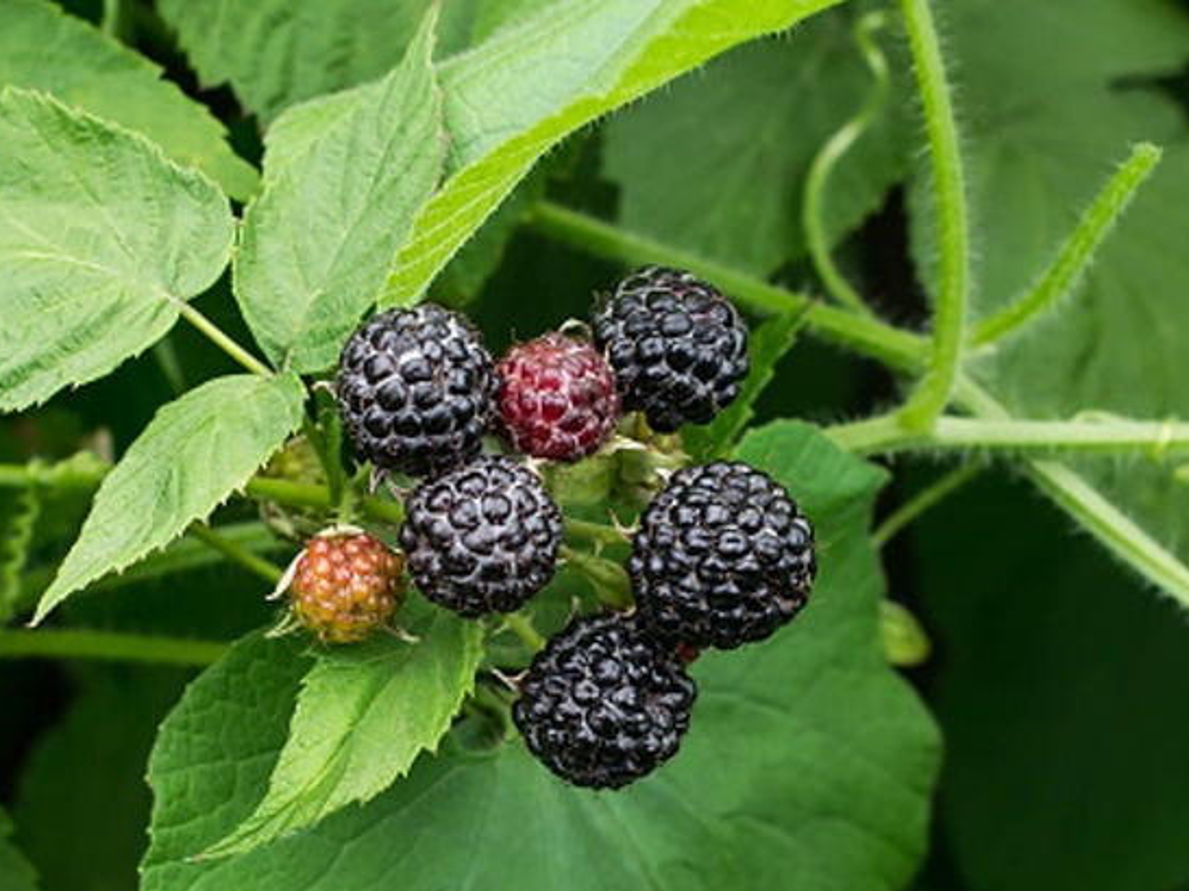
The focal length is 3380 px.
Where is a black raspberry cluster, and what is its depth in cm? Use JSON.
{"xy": [515, 526], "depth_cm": 22.7}
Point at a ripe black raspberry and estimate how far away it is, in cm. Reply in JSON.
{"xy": [721, 558], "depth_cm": 23.0}
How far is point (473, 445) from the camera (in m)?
0.233
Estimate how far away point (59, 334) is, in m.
0.245
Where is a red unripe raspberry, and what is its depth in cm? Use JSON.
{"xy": [556, 397], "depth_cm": 23.4}
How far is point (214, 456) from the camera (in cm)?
23.3
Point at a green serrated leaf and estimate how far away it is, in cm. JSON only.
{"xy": [362, 724], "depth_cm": 23.2}
